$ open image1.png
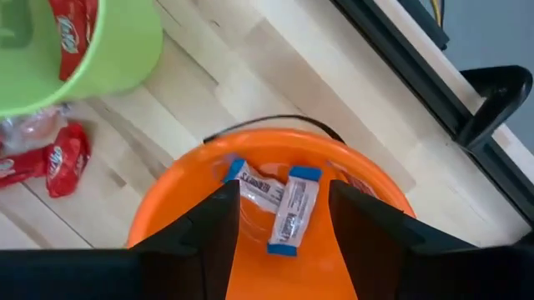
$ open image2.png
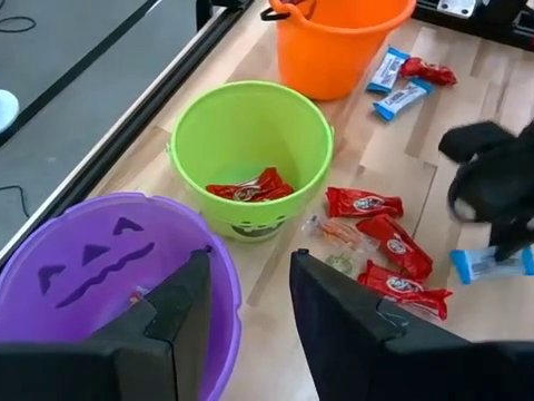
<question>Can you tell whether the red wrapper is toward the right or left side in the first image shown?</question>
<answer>left</answer>
